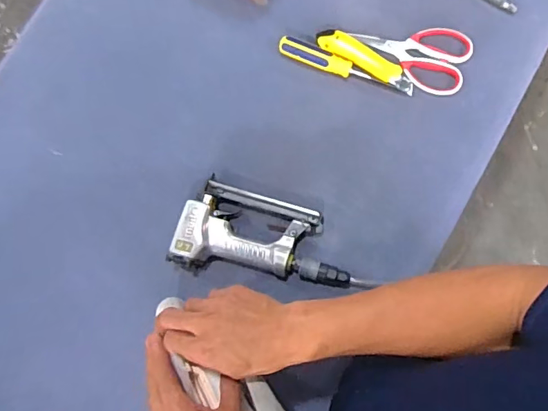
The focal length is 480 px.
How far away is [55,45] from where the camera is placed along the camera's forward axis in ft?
2.604

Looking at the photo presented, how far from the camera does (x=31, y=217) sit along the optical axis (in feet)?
2.674

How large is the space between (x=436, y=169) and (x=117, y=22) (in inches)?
21.88

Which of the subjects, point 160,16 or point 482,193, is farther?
point 482,193

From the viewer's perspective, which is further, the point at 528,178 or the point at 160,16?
the point at 528,178

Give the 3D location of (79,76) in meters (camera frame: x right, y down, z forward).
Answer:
(-0.303, -0.204, 0.777)

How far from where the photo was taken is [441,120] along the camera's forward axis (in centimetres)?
67.7

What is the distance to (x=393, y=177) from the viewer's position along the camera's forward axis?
2.244 ft

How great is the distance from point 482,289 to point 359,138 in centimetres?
36.0

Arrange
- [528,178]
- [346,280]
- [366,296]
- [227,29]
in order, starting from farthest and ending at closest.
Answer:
1. [528,178]
2. [227,29]
3. [346,280]
4. [366,296]

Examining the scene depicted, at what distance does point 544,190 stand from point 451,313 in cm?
114.3

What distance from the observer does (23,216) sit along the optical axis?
816 millimetres

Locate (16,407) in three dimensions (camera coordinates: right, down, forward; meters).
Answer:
(-0.381, 0.300, 0.773)

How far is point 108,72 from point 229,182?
26.9 cm

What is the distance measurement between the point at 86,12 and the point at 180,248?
43.0 cm

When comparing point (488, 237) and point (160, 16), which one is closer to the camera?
point (160, 16)

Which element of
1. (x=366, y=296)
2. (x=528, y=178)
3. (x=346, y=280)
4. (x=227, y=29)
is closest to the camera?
(x=366, y=296)

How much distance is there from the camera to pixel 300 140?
28.12 inches

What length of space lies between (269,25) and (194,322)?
1.549 feet

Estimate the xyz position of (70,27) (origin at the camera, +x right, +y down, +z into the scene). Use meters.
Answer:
(-0.326, -0.289, 0.798)

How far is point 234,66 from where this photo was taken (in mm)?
739

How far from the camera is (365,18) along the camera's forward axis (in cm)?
71.4

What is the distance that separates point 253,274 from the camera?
697mm
